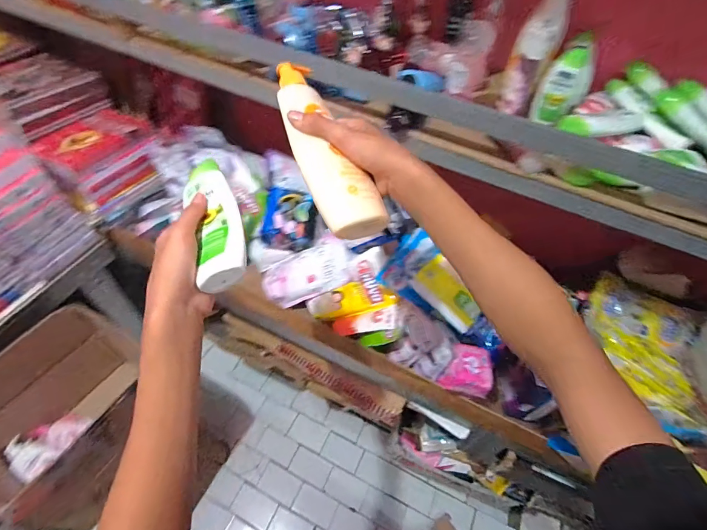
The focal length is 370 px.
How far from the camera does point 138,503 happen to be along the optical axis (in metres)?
0.295

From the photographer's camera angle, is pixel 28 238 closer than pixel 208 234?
No

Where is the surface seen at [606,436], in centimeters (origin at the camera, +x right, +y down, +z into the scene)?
(20.0, 13.6, 29.5)

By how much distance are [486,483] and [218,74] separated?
1246 mm

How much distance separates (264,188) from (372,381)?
0.526 m

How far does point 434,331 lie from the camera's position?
0.729 metres

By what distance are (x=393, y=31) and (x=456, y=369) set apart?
2.198 ft

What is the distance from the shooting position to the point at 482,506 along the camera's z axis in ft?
4.357

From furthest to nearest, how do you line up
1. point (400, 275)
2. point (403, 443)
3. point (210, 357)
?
1. point (210, 357)
2. point (403, 443)
3. point (400, 275)

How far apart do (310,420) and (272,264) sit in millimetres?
830

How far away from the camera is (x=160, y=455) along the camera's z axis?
0.314 m

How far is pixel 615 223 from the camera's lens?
1.931ft

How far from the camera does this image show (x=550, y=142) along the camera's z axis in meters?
0.556

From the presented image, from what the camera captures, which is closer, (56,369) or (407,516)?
(56,369)

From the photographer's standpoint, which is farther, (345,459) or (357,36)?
(345,459)

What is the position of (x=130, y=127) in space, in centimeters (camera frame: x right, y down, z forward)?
(-58.6, -36.0, 97.4)

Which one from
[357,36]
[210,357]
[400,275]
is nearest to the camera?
[357,36]

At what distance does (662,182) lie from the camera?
506 millimetres

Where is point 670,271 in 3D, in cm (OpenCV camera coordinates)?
(72.0, 1.6, 85.4)

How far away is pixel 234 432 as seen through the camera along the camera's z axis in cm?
140.9

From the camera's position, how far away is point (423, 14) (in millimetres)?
709

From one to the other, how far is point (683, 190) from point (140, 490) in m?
0.703

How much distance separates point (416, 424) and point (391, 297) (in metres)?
0.528
